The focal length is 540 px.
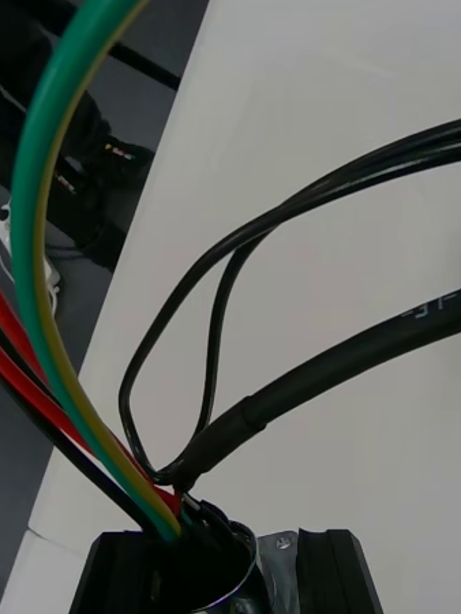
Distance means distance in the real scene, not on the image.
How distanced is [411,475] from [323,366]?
8.11 inches

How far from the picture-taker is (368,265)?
300mm

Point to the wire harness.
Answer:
(32, 186)

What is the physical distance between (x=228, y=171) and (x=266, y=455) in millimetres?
186

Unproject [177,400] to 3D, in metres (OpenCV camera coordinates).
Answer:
(-0.031, 0.056, 0.320)

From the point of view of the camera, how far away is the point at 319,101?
1.141 ft

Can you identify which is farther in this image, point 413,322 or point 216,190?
point 216,190

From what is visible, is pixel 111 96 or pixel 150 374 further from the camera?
pixel 111 96

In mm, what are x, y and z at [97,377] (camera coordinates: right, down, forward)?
(-86, 45, 346)

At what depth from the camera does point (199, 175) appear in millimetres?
367

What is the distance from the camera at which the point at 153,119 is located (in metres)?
1.234

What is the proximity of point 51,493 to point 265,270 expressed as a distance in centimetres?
19.4

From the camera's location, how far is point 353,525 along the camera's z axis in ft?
0.856

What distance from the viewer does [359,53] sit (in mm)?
347

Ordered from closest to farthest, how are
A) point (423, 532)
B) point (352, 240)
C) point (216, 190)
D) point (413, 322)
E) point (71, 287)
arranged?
point (413, 322) < point (423, 532) < point (352, 240) < point (216, 190) < point (71, 287)

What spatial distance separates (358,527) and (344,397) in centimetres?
6.4

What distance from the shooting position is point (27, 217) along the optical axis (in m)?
0.066

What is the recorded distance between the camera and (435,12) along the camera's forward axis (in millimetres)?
334
